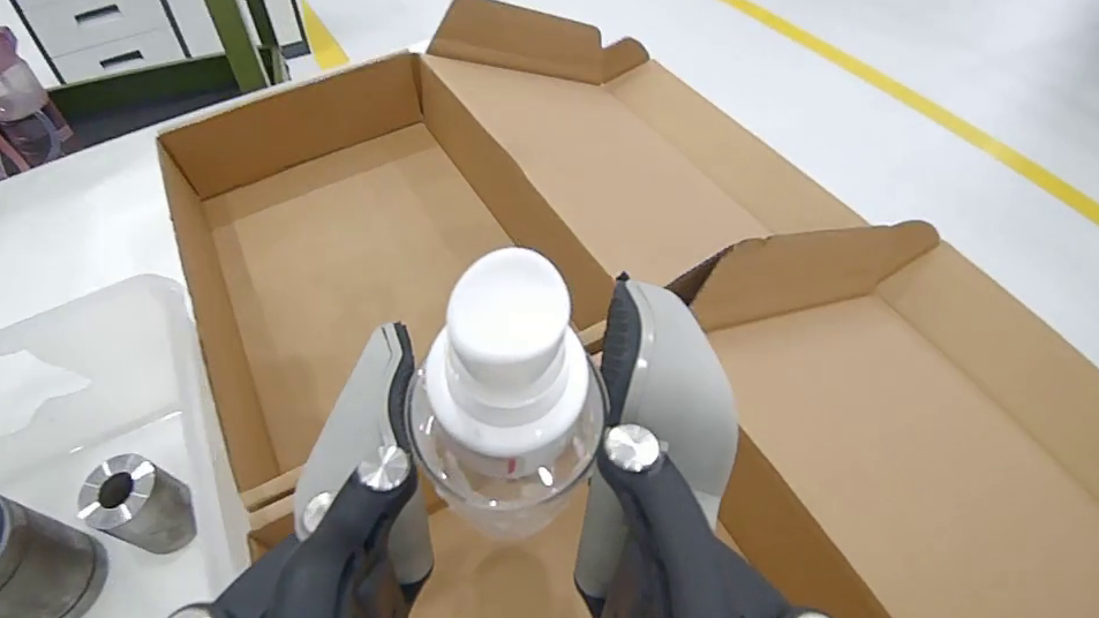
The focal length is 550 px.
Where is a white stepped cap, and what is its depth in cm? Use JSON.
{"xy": [507, 363], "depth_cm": 8.2}
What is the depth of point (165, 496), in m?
0.273
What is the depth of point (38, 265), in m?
0.427
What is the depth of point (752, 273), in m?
0.284
